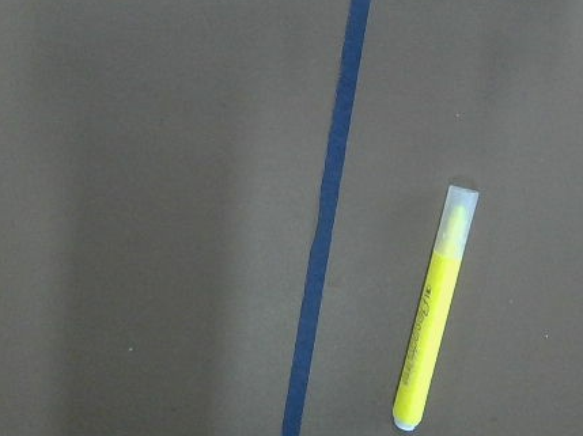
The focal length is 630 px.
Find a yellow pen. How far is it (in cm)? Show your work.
Location: (434, 321)
Endpoints: (402, 429), (464, 188)
Apparent span = √((464 - 402)² + (429 - 188)²) = 249 px
Actual span ≈ 13.5 cm
Depth = focal length · actual span / apparent span = 630 · 13.5 / 249 = 34.2 cm
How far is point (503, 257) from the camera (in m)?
0.33
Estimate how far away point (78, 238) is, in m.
0.34
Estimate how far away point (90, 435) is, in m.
0.35
